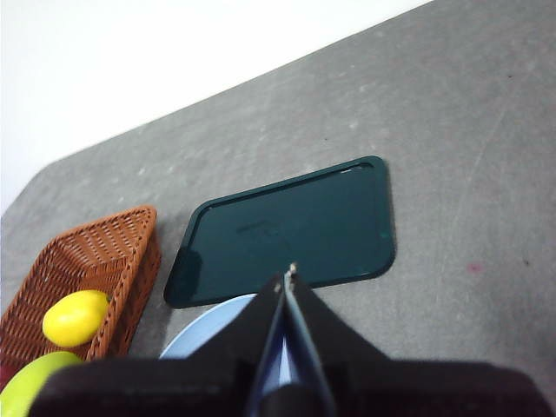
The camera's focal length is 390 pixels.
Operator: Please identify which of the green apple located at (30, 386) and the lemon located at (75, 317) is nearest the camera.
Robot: The green apple
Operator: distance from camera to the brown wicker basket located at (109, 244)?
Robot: About 53.4 cm
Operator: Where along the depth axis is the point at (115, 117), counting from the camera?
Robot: About 87.9 cm
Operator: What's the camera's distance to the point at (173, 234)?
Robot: About 53.7 cm
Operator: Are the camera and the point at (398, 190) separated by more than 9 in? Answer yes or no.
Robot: Yes
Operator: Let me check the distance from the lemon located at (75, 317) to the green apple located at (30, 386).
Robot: About 9.2 cm
